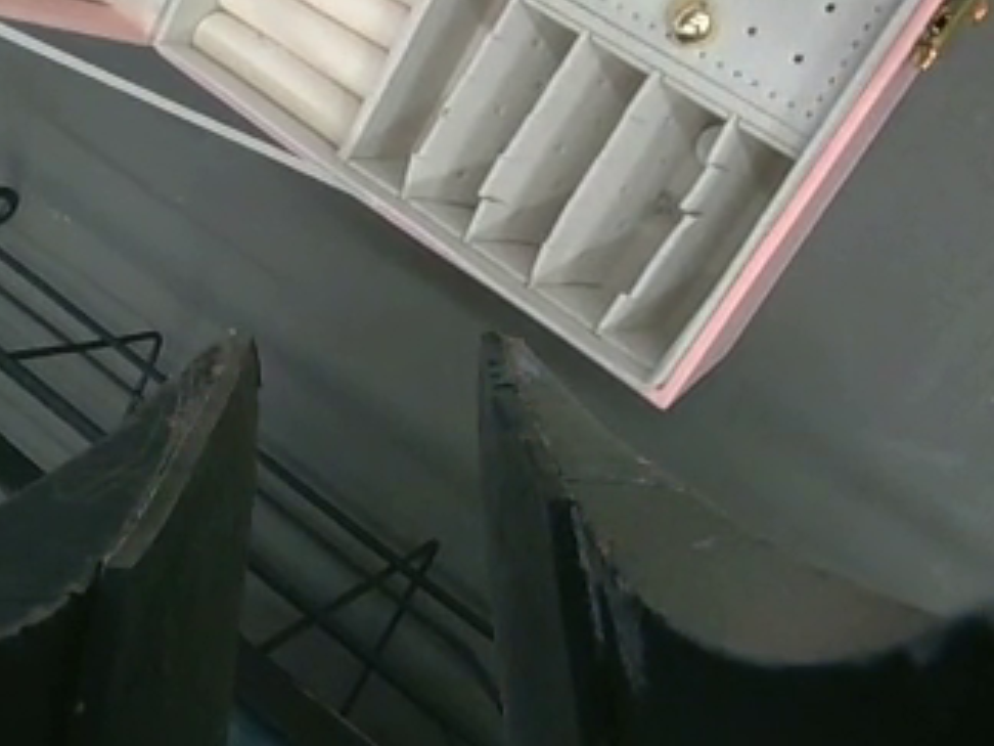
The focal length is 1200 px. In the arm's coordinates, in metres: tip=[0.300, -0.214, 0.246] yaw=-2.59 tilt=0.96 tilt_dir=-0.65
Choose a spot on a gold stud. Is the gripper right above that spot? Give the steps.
Gold stud: at (688, 16)
Where the gripper would land: (670, 292)
Offset right in the picture ≈ 0.007 m
Offset up in the picture ≈ 0.064 m
Picture right, in the arm's axes = (cos(yaw), sin(yaw)) = (cos(-2.59), sin(-2.59)) = (-0.852, -0.524)
Picture up, in the arm's axes = (-sin(yaw), cos(yaw)) = (0.524, -0.852)
Move = offset right · picture right + offset up · picture up = 0.007 · (-0.852, -0.524) + 0.064 · (0.524, -0.852) = (0.028, -0.058) m
Target = tip + move = (0.300, -0.214) + (0.028, -0.058) = (0.328, -0.272) m
Distance to move = √(0.028² + (-0.058)²) = 0.064 m
Lined up (within 0.02 m)? 0.064 ≥ 0.02, so no
